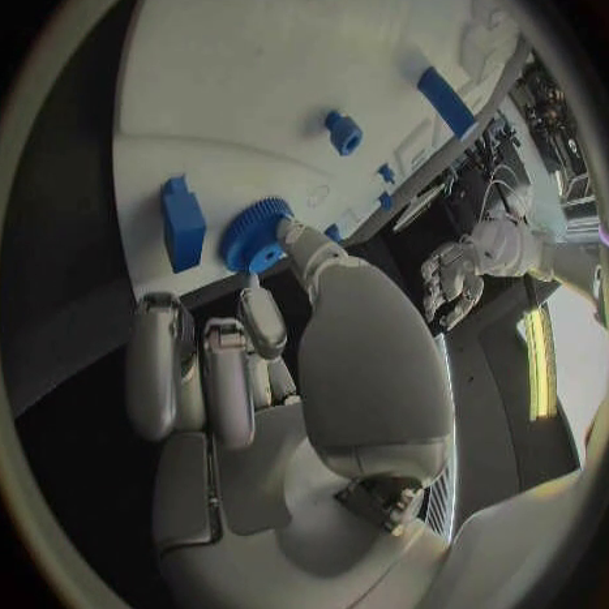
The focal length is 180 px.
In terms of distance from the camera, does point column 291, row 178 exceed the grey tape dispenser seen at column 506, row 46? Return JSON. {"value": null}
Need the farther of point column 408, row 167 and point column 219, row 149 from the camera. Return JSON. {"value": "point column 408, row 167"}
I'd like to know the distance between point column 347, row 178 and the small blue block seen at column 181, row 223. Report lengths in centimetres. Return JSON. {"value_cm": 15.8}
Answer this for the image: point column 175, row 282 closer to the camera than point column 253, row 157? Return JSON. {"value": false}
